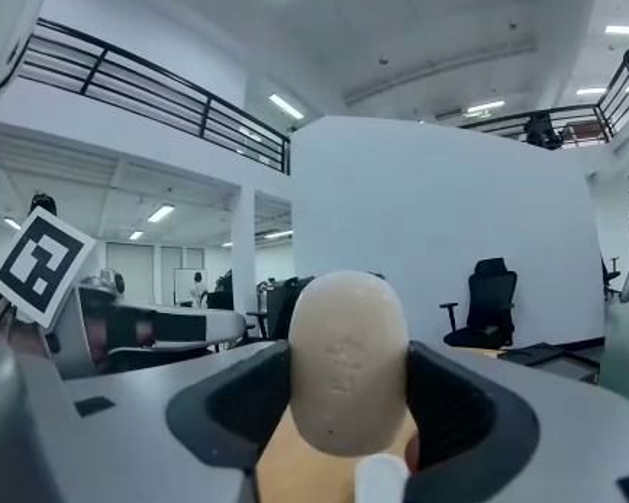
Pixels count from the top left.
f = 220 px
What's the distance from my viewpoint to the surface at (387, 196), in metres? Round it.
=> 2.4
What's the distance from my viewpoint to the surface at (221, 131), in metres? Round it.
=> 2.8
What's the distance from my viewpoint to the surface at (238, 258), in metres? Round it.
=> 2.7
What's the distance from my viewpoint to the surface at (548, 280), in metres? Round it.
=> 1.4
